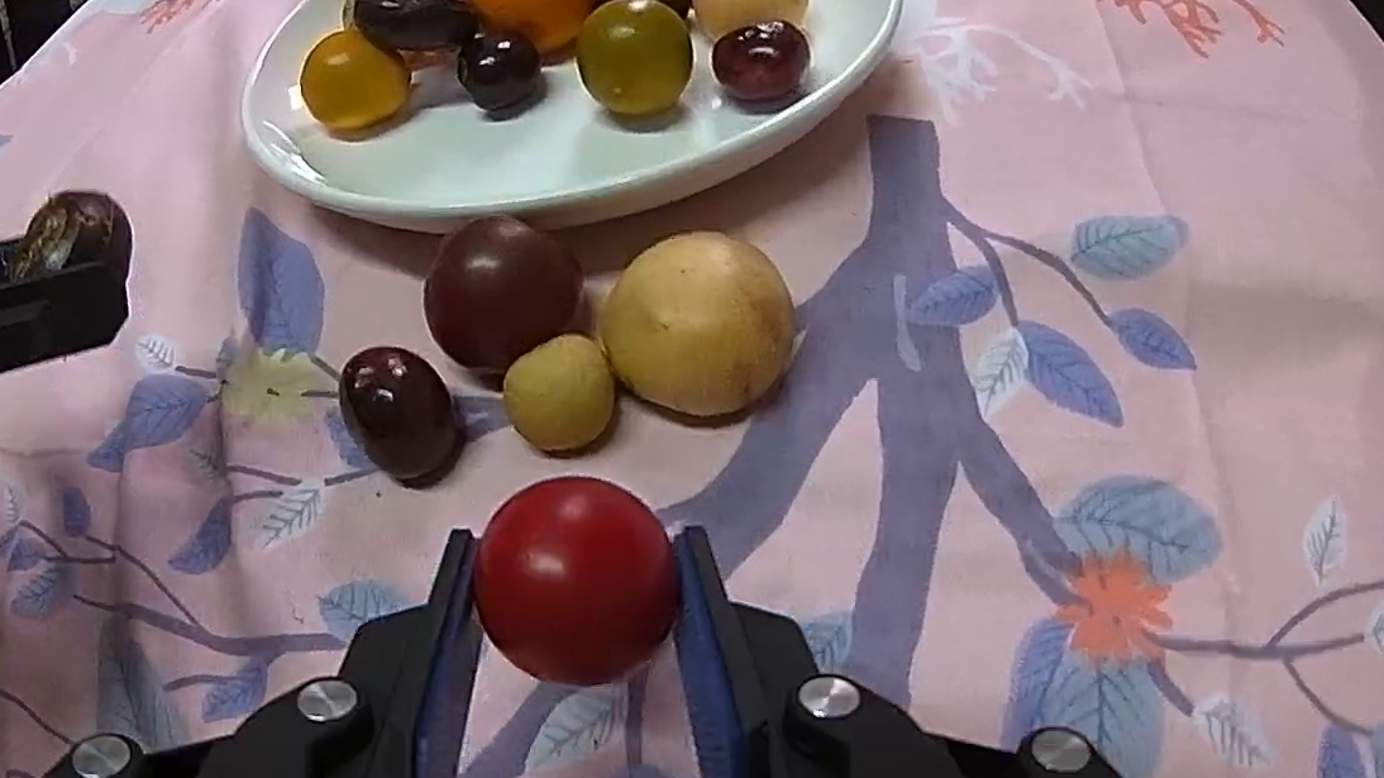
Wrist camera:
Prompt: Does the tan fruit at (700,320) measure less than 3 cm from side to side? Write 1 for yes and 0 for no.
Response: 0

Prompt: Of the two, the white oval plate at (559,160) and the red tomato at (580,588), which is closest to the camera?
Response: the red tomato

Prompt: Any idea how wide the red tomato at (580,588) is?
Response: around 2.8 cm

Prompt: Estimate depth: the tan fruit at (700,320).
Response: around 17.1 cm

